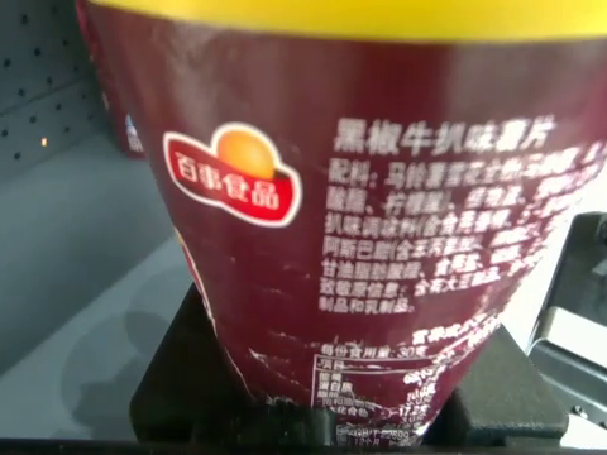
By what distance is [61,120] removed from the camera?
34.5 cm

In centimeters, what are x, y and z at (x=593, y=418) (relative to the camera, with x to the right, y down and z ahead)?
(27.2, 18.0, 39.1)

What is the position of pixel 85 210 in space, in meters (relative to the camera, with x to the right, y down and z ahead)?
(-0.169, -0.013, 0.313)

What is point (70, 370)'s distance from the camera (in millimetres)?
233

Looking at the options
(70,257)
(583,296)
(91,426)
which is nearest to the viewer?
(91,426)

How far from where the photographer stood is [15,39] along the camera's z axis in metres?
0.291

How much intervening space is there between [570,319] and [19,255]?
19.99 inches

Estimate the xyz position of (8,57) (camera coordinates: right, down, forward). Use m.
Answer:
(-0.217, -0.125, 0.293)

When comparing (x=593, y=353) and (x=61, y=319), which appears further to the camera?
(x=593, y=353)

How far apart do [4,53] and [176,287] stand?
0.692ft

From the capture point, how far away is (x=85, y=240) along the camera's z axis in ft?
0.965

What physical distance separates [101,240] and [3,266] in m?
0.063

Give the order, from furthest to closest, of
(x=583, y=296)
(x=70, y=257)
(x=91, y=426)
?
(x=583, y=296) > (x=70, y=257) > (x=91, y=426)

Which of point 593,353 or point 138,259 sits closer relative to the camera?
point 138,259

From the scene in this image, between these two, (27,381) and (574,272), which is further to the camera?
(574,272)

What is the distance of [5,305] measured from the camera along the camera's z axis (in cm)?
25.0

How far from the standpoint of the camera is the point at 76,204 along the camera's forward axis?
0.314 meters

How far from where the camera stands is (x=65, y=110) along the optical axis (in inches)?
13.54

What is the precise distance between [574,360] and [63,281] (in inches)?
18.10

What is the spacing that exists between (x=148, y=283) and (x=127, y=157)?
0.454 feet

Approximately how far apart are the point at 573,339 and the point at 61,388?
1.488 ft

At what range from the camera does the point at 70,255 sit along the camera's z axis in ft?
0.930

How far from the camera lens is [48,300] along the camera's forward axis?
0.847 feet
